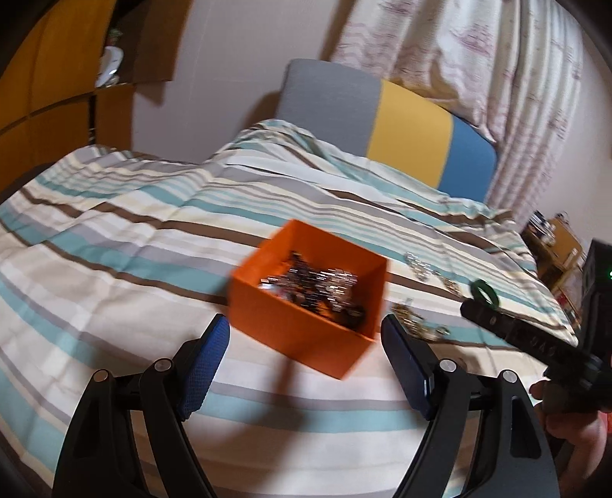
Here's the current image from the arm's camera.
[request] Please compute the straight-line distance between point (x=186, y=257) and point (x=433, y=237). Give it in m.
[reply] roughly 0.417 m
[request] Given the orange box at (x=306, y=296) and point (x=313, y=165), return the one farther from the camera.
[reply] Point (x=313, y=165), by depth.
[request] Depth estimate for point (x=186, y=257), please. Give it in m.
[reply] 0.217 m.
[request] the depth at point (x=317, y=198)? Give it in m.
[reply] I'd say 0.397 m.
